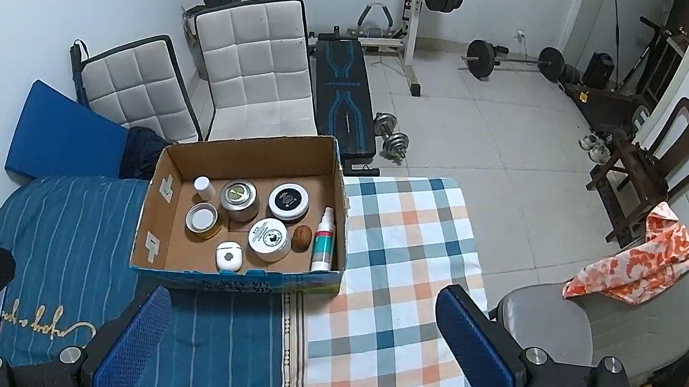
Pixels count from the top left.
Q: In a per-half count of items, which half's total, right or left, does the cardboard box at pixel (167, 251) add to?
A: Left
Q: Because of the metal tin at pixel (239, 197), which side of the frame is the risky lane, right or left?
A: Left
